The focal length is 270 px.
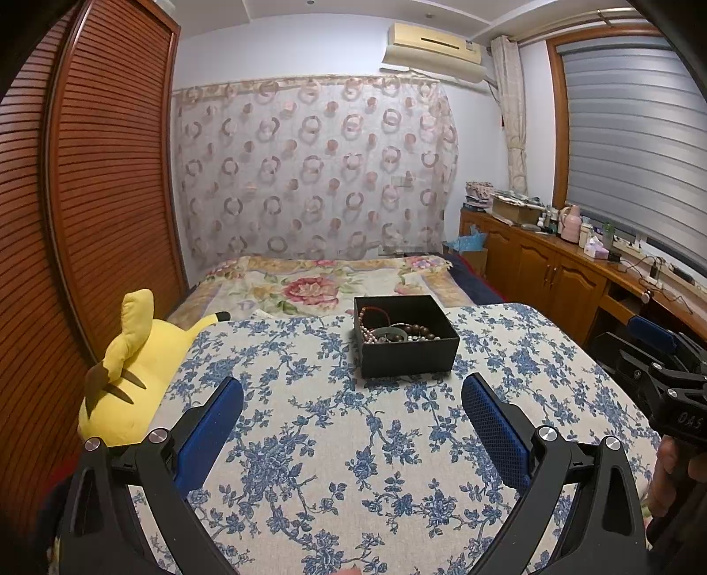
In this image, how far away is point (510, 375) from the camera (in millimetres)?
332

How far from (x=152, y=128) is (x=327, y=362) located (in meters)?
1.20

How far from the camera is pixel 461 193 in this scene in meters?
2.15

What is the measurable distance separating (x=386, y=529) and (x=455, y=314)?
1.313 feet

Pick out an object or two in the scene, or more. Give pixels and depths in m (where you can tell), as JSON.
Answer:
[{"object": "bed", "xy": [327, 283], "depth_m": 1.280}, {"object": "yellow plush toy", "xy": [133, 376], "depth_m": 0.417}, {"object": "slatted wardrobe", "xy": [89, 199]}, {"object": "black open box", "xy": [409, 354], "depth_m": 0.330}]

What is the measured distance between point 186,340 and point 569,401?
77.1 centimetres

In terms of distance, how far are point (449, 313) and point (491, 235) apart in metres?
1.67

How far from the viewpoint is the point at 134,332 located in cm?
43.6

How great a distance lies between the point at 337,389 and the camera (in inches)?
12.85

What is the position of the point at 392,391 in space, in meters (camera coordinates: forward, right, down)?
(0.323, 0.049, 0.112)

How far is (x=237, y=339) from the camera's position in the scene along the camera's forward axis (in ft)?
1.36

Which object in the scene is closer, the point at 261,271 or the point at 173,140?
the point at 261,271

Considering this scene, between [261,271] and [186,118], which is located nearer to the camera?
[261,271]

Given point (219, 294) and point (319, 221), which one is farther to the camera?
point (319, 221)

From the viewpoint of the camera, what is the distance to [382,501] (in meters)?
0.19

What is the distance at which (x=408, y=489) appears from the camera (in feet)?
0.67

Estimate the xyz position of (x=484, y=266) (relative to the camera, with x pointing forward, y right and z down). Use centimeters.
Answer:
(190.6, 100.5, -26.4)

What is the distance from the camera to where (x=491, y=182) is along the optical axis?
211.8 centimetres
